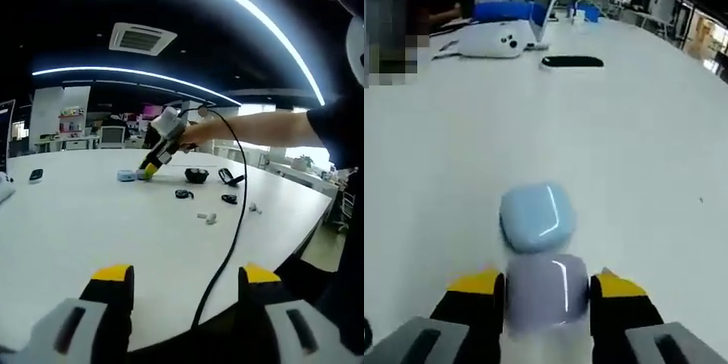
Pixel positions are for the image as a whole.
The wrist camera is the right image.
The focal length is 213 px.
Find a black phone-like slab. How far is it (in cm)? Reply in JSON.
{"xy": [572, 62], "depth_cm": 33.2}
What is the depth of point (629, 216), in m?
0.163
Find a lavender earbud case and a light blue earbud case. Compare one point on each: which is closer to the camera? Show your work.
Lavender earbud case: at (546, 292), depth ≈ 9.6 cm
Light blue earbud case: at (536, 215), depth ≈ 13.3 cm
Depths: 9.6 < 13.3
Closer to the camera: lavender earbud case
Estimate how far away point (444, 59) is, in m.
0.360
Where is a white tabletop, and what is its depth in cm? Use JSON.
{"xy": [709, 152], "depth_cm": 23.5}
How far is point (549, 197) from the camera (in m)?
0.142
